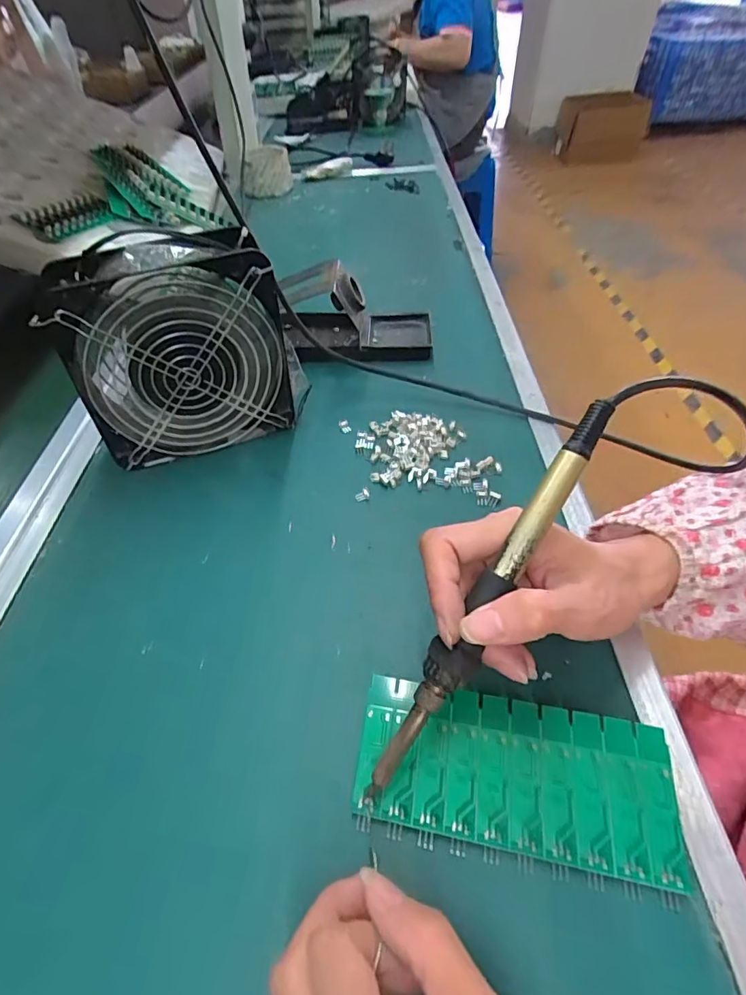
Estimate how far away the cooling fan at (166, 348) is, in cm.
37.2
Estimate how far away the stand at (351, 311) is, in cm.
48.3
